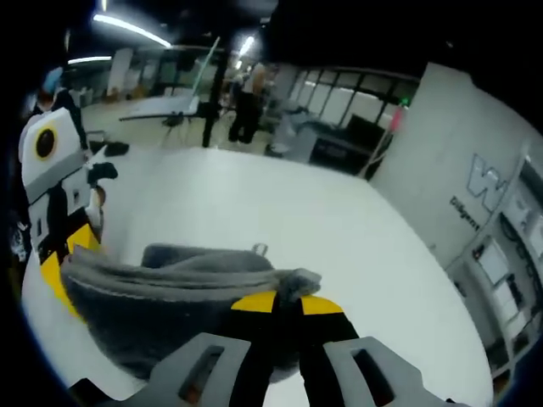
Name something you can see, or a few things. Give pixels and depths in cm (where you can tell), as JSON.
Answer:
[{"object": "white tabletop", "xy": [280, 220], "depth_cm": 38.3}, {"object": "grey towel", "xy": [179, 287]}]

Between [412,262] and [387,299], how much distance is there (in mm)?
225

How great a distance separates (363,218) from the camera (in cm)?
52.3

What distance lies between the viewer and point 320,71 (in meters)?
4.25

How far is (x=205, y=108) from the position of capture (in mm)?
561

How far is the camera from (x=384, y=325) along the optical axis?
241 mm

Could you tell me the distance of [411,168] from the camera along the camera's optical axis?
186.6cm

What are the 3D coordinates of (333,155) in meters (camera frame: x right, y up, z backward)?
(0.641, 0.705, -2.139)

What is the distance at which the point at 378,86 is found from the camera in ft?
8.97

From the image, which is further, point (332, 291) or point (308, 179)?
point (308, 179)

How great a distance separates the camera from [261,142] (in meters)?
3.10

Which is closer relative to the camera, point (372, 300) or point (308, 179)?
point (372, 300)

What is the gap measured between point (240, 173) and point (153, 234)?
298mm

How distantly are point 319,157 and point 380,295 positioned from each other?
2.01 meters

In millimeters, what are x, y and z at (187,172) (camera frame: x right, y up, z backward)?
(-242, 99, -407)

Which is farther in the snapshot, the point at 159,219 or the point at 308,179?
the point at 308,179

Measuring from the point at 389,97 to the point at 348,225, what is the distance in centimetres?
367.4

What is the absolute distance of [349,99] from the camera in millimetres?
3536
